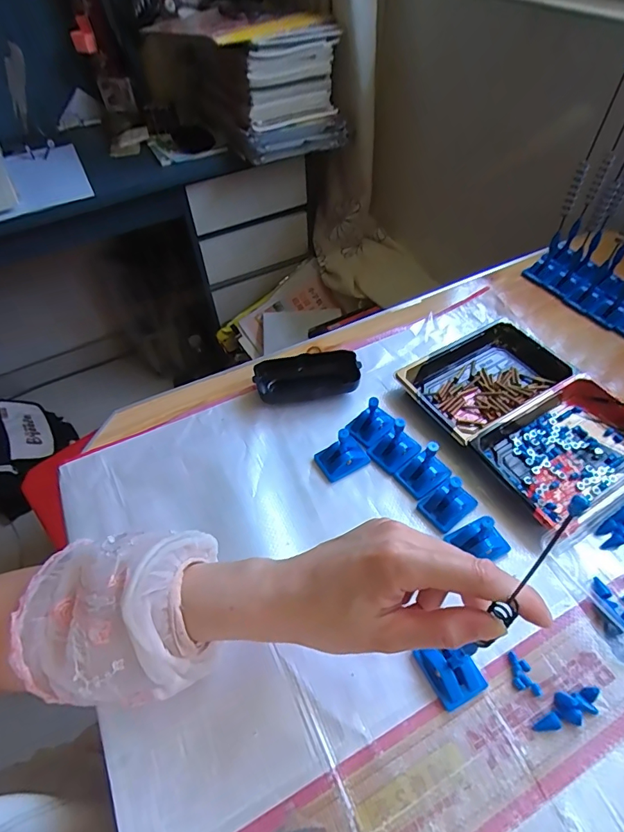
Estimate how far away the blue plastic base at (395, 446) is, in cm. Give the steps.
Opposite edges: (404, 421), (371, 459)
Real size: about 4.6 cm
Size in the image = sqrt((404 - 371)^2 + (459 - 421)^2) = 50 px
Focal length: about 460 px
Depth = focal length * real size / size in the image = 460 * 4.6 / 50 = 42.3 cm
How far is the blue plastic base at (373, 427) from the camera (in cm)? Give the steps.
Opposite edges: (355, 439), (384, 410)
Real size: about 3.9 cm
Size in the image = sqrt((384 - 355)^2 + (439 - 410)^2) = 41 px
Depth = focal length * real size / size in the image = 460 * 3.9 / 41 = 43.8 cm
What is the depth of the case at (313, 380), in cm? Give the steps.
Opposite edges: (254, 383), (361, 365)
Real size: about 11.7 cm
Size in the image = sqrt((361 - 254)^2 + (383 - 365)^2) = 109 px
Depth = focal length * real size / size in the image = 460 * 11.7 / 109 = 49.4 cm
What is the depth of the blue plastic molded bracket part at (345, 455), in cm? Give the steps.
Opposite edges: (320, 471), (358, 443)
Real size: about 4.4 cm
Size in the image = sqrt((358 - 320)^2 + (471 - 443)^2) = 47 px
Depth = focal length * real size / size in the image = 460 * 4.4 / 47 = 43.1 cm
